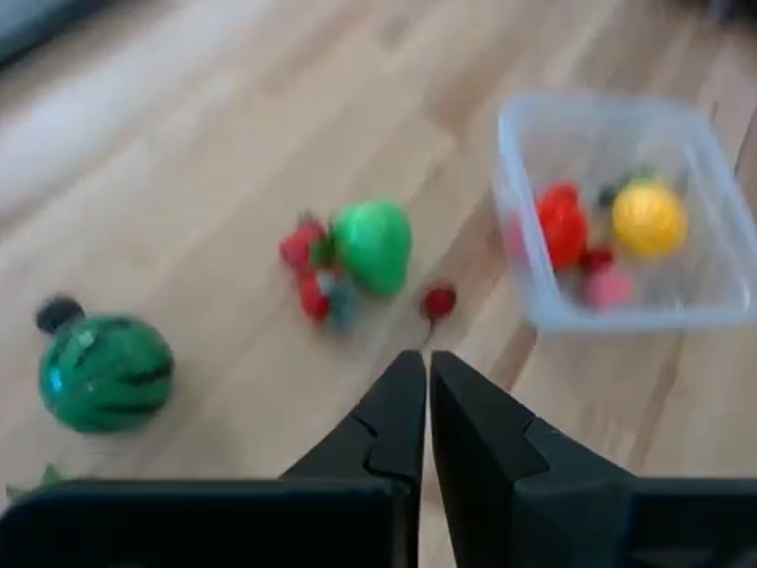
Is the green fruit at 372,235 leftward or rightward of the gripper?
left
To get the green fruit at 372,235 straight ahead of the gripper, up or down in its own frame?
down
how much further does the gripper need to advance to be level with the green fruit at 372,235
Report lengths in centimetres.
20.5
